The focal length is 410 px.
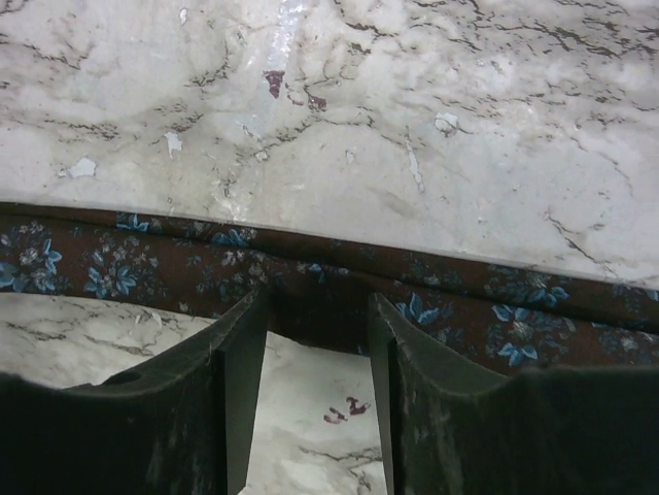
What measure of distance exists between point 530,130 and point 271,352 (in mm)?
132

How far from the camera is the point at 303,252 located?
0.155 m

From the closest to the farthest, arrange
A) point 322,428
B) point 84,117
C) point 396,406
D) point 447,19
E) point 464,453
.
point 464,453, point 396,406, point 447,19, point 84,117, point 322,428

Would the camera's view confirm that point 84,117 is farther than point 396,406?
Yes

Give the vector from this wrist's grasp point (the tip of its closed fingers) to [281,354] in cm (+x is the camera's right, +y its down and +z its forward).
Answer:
(-1.6, 2.5, 2.5)

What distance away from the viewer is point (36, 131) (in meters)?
0.160

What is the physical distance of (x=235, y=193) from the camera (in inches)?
6.15

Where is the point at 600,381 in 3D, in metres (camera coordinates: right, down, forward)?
(0.022, 0.011, 0.033)

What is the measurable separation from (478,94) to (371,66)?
0.037 meters

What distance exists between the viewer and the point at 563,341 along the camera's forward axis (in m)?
0.140

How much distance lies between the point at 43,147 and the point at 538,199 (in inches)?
7.57

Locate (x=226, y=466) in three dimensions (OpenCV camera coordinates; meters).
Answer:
(-0.025, 0.051, 0.094)

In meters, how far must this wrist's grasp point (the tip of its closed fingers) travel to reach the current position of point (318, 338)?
0.017

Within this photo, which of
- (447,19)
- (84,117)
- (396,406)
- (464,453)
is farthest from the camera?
(84,117)

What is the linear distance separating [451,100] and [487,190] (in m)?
0.034

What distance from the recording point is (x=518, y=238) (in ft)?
0.480

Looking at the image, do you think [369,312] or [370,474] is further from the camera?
[370,474]

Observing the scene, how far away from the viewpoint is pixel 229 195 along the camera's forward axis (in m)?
0.157

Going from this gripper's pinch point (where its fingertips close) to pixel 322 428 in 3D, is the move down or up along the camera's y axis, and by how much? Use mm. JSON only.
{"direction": "down", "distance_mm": 61}

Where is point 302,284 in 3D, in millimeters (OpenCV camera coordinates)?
(-11, 12, 150)

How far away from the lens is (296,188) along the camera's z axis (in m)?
0.152

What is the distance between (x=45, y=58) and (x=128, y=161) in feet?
0.156

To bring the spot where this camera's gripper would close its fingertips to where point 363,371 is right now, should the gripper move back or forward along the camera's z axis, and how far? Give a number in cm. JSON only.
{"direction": "forward", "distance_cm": 2.2}

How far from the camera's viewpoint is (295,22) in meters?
0.136

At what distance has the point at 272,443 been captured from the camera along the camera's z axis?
18.8 cm

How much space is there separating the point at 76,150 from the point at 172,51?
5.7 centimetres

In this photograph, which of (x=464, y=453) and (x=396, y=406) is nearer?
(x=464, y=453)
